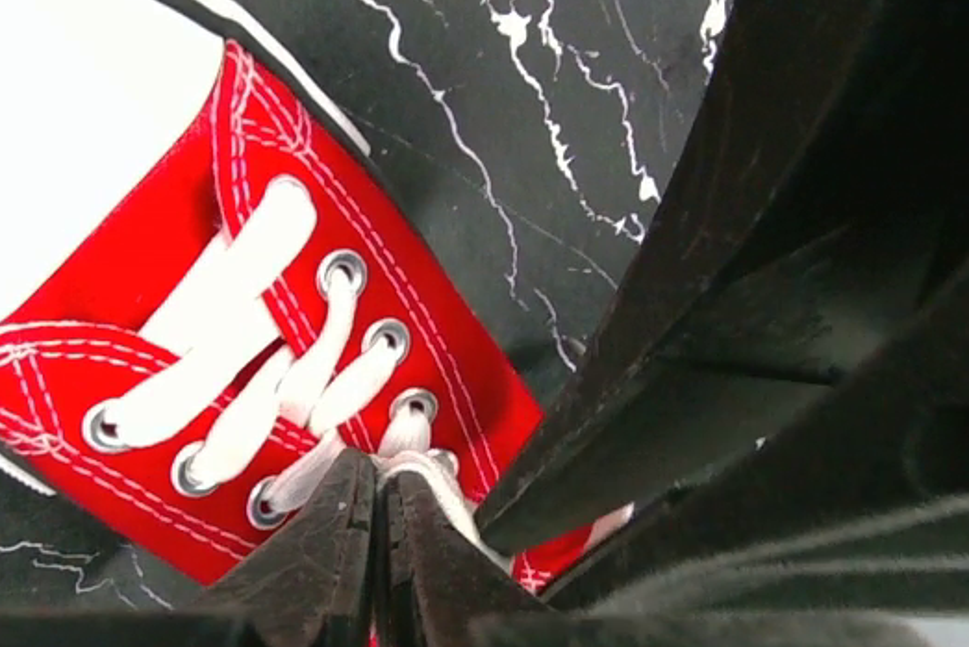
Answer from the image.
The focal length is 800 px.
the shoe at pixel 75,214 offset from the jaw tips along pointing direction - 10 mm
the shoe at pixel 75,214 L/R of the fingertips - left
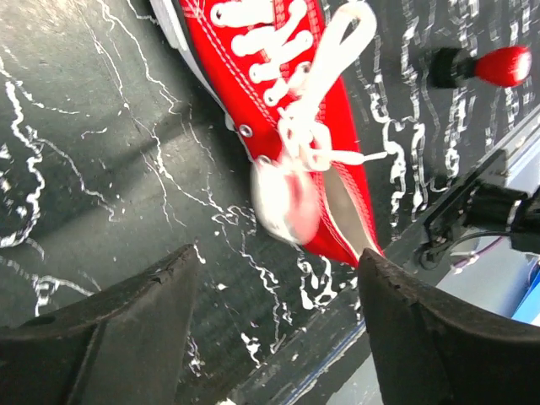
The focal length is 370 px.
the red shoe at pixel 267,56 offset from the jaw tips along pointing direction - 102 mm
